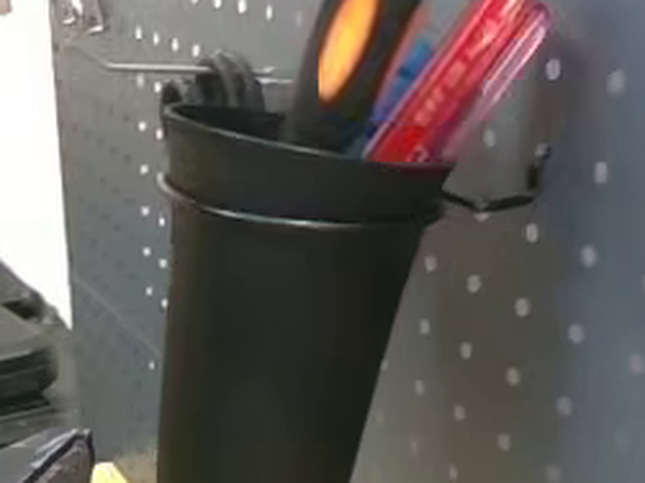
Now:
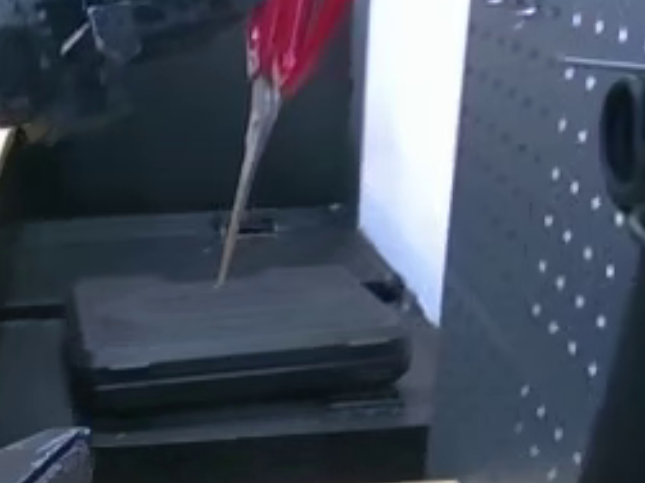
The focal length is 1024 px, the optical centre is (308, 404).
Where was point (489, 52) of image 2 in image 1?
[72, 67]
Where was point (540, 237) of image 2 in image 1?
[141, 226]
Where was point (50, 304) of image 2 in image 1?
out of view
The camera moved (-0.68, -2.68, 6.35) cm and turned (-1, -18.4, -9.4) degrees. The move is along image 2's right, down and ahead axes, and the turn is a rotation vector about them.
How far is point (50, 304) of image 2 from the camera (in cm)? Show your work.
In image 1: out of view, so can't triangulate
Depth ~ 118.8 cm
